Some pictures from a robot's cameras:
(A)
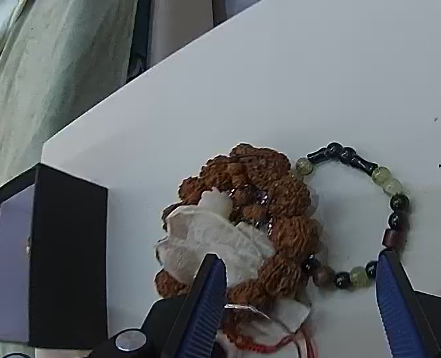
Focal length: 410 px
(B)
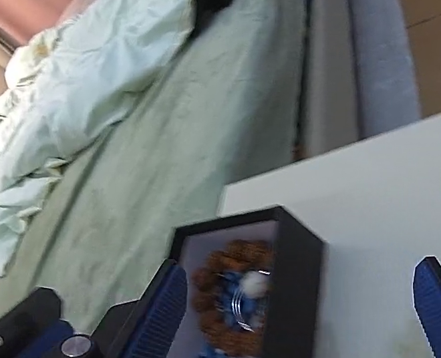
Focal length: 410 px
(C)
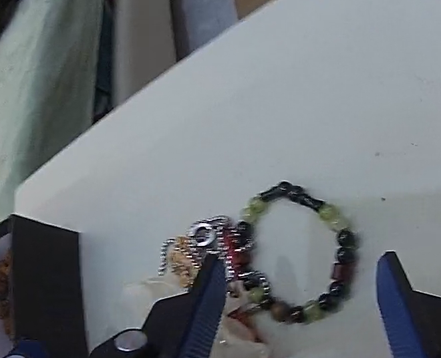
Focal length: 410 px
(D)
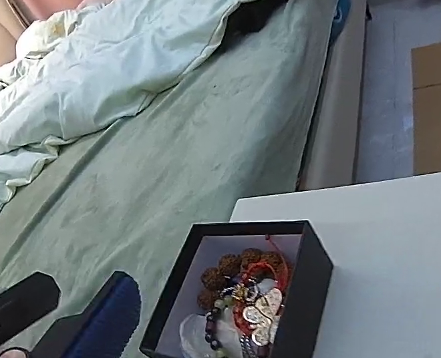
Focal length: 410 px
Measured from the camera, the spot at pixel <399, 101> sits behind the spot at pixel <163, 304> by 80 centimeters.
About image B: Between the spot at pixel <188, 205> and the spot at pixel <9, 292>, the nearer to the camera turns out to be the spot at pixel <188, 205>.
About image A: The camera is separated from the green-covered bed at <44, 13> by 57 centimeters.
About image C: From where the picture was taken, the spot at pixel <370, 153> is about 18 centimeters away.
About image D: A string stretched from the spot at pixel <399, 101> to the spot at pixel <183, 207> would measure 88 centimeters.
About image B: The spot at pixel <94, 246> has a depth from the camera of 55 centimeters.
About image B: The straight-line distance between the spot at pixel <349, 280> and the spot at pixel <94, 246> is 39 centimeters.
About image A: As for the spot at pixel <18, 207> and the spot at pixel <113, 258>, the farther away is the spot at pixel <18, 207>.
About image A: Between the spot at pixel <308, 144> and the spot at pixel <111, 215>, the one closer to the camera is the spot at pixel <308, 144>.
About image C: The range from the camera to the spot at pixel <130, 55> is 70 centimeters.
